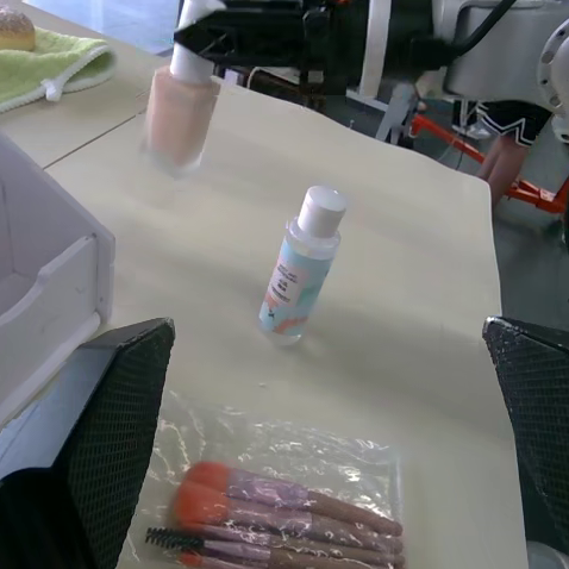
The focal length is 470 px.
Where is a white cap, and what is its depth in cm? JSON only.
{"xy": [324, 208], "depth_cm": 24.6}
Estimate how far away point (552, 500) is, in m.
0.075
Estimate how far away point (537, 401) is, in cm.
8.0
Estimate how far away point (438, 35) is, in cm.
24.3
